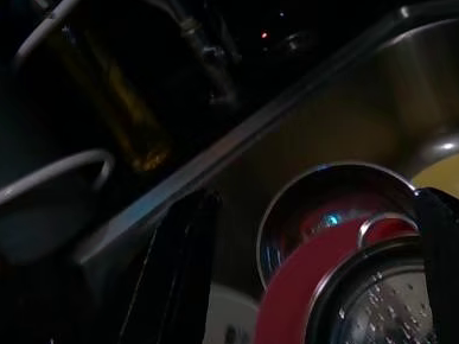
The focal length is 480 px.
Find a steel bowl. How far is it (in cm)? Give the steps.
Location: (333, 193)
Endpoints: (256, 243), (400, 175)
Size in the image = √((400 − 256)² + (243 − 175)²) = 159 px
True size ≈ 14.8 cm
Depth = focal length × true size ÷ size in the image = 480 × 14.8 ÷ 159 = 44.7 cm
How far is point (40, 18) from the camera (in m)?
0.44
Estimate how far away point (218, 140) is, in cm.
53.9
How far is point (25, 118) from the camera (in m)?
0.44
